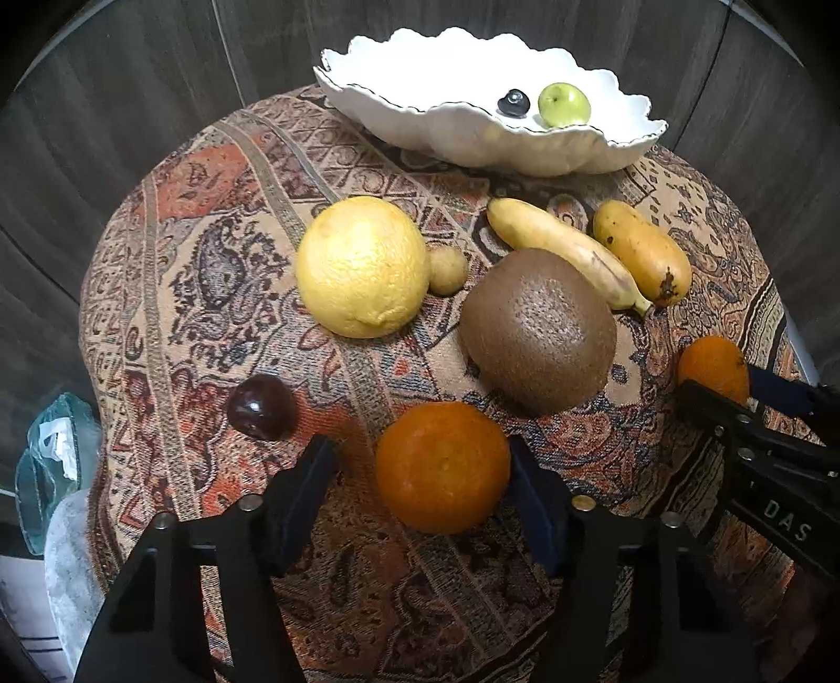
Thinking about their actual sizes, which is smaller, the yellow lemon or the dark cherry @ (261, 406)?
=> the dark cherry
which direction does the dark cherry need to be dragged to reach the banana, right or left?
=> right
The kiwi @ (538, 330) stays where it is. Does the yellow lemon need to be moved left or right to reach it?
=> right
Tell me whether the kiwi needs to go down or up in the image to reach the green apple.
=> up
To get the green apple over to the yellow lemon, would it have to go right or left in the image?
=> left
